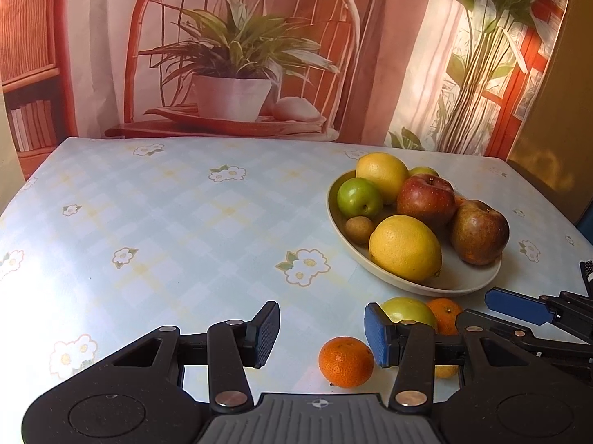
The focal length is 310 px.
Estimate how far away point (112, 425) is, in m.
0.042
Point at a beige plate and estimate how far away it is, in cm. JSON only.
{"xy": [459, 278], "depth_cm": 27.5}
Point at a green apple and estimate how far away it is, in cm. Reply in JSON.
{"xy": [359, 197], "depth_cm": 28.4}
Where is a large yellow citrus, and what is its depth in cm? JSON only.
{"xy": [403, 245], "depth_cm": 23.1}
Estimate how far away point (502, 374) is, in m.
0.060
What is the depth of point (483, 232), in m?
0.260
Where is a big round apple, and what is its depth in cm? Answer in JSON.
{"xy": [480, 231], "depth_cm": 26.1}
